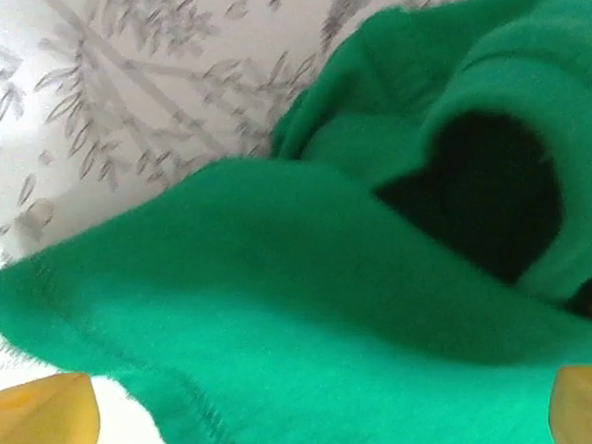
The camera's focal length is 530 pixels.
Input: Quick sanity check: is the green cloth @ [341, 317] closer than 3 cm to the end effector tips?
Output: Yes.
